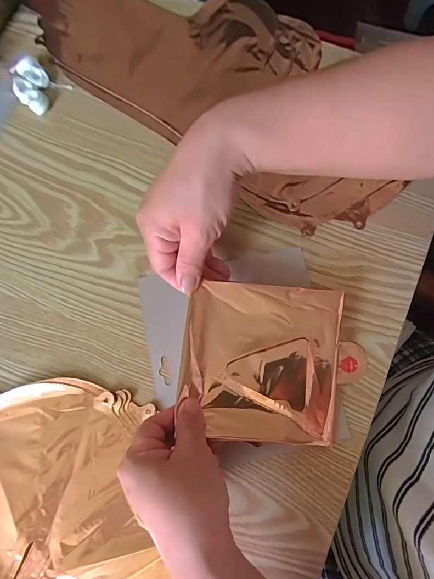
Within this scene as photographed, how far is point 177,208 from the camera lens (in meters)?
0.286

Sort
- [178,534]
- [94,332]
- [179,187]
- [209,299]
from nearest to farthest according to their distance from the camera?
[178,534] → [179,187] → [209,299] → [94,332]

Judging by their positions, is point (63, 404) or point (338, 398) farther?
point (63, 404)

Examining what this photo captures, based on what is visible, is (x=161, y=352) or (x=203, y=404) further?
(x=161, y=352)

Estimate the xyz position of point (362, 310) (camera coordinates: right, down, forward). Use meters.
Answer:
(0.142, 0.022, 0.332)

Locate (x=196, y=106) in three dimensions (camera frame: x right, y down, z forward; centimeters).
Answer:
(-1.4, -18.8, 46.5)

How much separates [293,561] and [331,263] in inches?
10.95

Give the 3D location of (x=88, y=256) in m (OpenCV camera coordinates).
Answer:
(-0.122, -0.023, 0.395)

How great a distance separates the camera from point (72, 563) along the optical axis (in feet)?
0.885

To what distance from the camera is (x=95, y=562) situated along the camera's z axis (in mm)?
267

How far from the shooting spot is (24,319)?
0.375 meters

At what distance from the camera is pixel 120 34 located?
1.626 ft

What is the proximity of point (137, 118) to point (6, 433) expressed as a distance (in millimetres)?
347

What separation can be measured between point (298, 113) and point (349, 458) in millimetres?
265

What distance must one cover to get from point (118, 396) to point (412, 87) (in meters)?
0.320

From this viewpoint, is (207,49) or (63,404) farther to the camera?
(207,49)

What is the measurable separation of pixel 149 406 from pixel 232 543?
0.479 ft

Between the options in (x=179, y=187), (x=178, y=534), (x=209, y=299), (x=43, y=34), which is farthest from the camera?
(x=43, y=34)

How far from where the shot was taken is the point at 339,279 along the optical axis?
13.75 inches

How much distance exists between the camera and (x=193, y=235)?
29.5 centimetres

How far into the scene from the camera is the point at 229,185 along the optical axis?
28.4 cm

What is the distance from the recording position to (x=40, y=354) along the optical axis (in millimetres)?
358

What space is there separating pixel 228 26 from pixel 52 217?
296 mm
